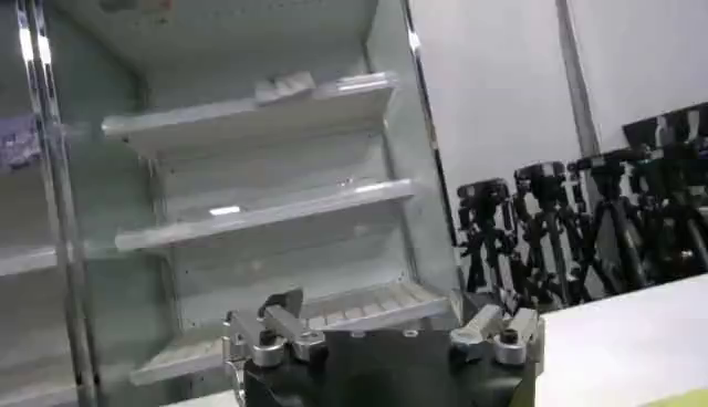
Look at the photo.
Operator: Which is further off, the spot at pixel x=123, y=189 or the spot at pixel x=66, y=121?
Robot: the spot at pixel x=123, y=189
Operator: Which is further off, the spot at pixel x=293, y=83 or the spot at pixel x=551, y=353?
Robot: the spot at pixel x=293, y=83
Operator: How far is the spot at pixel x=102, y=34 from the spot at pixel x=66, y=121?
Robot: about 0.351 m
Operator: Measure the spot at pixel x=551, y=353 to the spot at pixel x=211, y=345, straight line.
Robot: about 0.930 m
